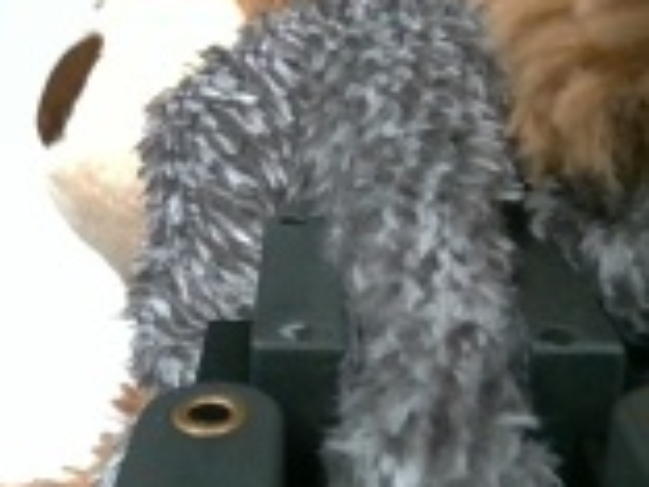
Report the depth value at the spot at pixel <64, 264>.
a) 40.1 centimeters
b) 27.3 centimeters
b
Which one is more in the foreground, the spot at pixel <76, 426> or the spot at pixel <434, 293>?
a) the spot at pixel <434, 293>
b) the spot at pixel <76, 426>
a
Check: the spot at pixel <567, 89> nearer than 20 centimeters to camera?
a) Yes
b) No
a
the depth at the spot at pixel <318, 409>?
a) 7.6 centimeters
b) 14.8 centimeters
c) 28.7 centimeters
a
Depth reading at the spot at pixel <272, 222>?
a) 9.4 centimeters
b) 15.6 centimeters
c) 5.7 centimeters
a
